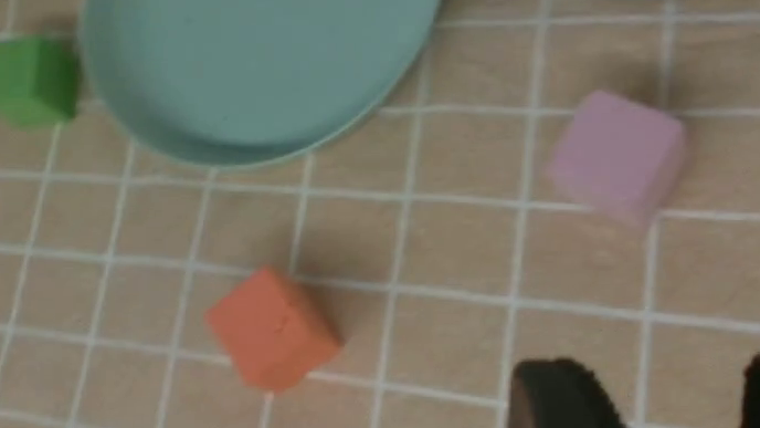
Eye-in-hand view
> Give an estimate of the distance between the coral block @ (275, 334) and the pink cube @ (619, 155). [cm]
14.3 cm
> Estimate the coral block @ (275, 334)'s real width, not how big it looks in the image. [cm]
3.9 cm
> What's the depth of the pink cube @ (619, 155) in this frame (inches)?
13.9 in
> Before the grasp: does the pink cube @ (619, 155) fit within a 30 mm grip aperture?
no
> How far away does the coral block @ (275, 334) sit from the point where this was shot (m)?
0.391 m
